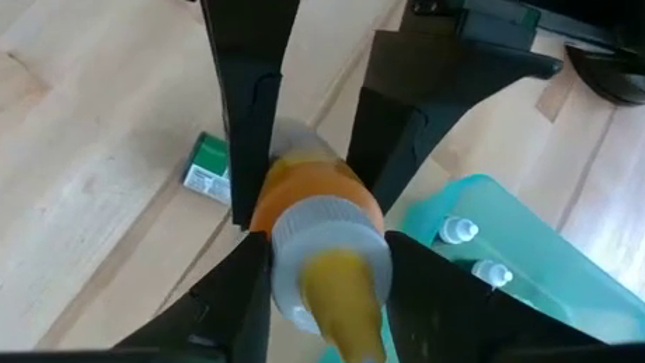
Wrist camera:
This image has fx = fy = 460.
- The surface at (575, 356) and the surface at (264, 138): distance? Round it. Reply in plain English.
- Straight-line distance, the surface at (575, 356) to the surface at (264, 138): 0.09 m.
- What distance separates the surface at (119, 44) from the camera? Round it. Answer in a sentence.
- The range from the camera to the surface at (119, 44) is 0.29 m.
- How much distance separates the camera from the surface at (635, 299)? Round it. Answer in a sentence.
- The distance between the lens and the surface at (635, 299) is 0.31 m.
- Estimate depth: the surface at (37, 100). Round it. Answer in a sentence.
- Relative to the camera, the surface at (37, 100) sits at a depth of 0.26 m.
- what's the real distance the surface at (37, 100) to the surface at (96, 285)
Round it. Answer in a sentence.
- The surface at (37, 100) and the surface at (96, 285) sit about 0.12 m from each other.
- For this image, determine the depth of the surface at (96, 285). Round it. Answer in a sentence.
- The range from the camera to the surface at (96, 285) is 0.26 m.
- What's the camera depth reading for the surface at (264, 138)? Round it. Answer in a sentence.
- The picture puts the surface at (264, 138) at a depth of 0.12 m.
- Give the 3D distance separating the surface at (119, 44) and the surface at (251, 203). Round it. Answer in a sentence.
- Between the surface at (119, 44) and the surface at (251, 203), the distance is 0.21 m.
